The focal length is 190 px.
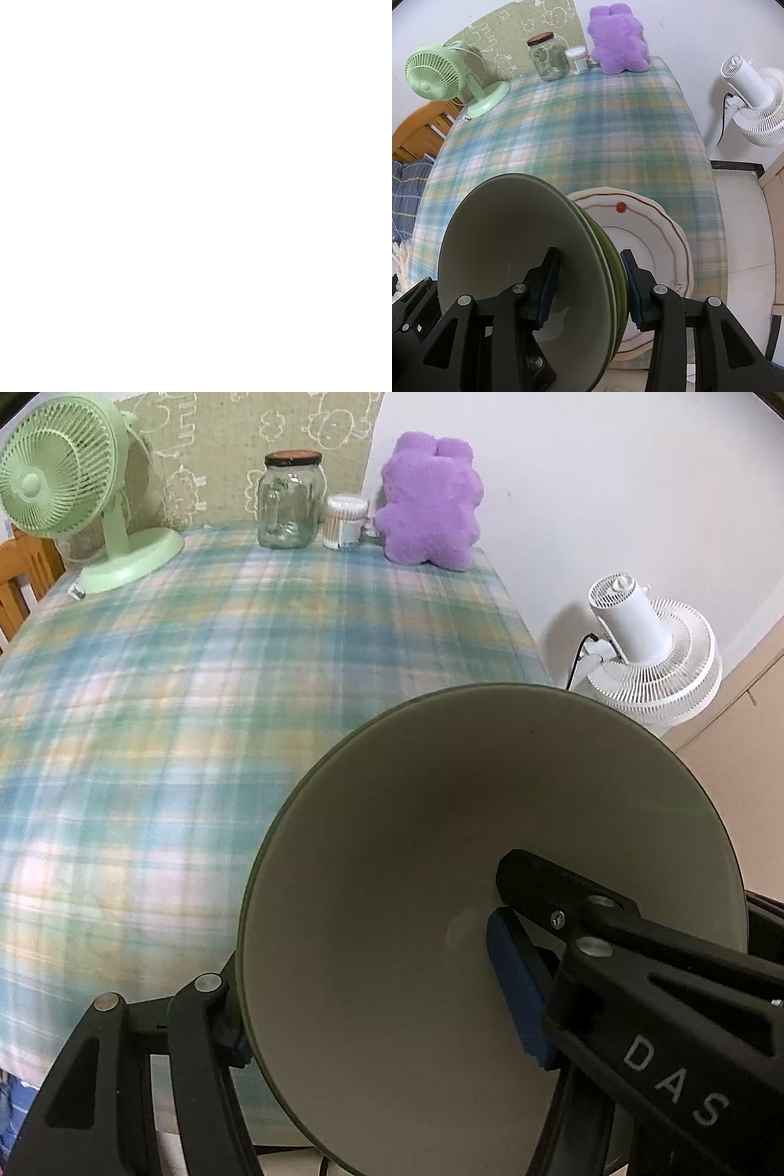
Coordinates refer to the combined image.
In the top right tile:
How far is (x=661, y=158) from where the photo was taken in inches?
10.75

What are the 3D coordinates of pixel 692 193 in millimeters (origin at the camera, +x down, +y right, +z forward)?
(-5, 152, 239)

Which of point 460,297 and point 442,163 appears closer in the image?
point 460,297

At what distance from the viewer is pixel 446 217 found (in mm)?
331

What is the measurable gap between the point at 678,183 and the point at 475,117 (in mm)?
584

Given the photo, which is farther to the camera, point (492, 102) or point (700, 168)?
point (492, 102)

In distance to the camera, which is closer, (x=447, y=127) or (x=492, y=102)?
(x=492, y=102)

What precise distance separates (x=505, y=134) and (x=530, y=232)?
355 mm

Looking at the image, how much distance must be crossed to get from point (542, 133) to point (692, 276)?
347 millimetres

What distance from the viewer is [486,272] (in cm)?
11.4

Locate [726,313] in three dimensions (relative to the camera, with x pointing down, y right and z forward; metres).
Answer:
(0.049, 0.059, 0.050)

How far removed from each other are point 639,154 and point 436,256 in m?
0.463

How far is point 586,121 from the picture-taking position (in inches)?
13.40

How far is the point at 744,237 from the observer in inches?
30.40

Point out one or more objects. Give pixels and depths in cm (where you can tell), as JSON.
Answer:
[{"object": "white floor fan", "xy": [762, 100]}, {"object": "white scalloped plate", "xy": [654, 229], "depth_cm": 18.6}]

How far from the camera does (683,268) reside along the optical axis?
0.519ft

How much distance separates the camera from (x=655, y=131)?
0.297m

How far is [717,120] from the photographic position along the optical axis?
2.043ft
